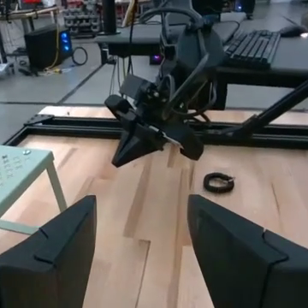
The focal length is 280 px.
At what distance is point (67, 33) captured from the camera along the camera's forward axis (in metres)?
4.668

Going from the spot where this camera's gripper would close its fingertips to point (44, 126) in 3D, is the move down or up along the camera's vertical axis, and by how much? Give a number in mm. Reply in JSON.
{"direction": "up", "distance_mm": 91}

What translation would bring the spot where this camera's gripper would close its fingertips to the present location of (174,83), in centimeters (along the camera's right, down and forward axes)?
(3.2, -12.3, 30.3)

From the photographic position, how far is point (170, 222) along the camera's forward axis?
16.70 inches

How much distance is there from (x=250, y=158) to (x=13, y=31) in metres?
5.311

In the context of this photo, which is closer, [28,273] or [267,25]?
[28,273]

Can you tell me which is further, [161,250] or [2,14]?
[2,14]

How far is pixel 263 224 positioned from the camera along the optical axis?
16.62 inches

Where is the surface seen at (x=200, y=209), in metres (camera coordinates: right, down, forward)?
(0.015, 0.019, 0.095)

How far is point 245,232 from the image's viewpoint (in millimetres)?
77

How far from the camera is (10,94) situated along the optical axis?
3496mm

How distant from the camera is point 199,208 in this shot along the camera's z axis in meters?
0.096

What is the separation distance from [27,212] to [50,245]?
428 millimetres

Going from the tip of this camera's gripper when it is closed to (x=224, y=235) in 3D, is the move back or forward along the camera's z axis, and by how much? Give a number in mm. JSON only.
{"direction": "back", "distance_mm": 29}

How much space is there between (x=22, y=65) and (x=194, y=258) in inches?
188.94

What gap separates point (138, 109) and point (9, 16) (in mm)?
4944

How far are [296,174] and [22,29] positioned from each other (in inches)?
210.83

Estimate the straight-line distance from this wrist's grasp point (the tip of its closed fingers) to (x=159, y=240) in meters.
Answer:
0.303

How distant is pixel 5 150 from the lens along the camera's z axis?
31.7 centimetres

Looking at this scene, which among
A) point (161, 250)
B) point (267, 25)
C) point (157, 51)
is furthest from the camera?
point (267, 25)

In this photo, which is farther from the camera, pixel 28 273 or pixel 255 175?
pixel 255 175

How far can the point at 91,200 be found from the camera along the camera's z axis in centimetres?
9.7

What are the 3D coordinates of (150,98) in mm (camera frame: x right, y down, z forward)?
(-7, -78, 389)

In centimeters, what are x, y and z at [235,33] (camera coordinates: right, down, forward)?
(30.2, -45.7, 109.9)

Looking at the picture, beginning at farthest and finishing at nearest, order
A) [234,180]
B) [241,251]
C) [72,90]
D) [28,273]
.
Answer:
1. [72,90]
2. [234,180]
3. [241,251]
4. [28,273]

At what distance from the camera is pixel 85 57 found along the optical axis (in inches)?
193.71

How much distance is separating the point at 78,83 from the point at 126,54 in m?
2.976
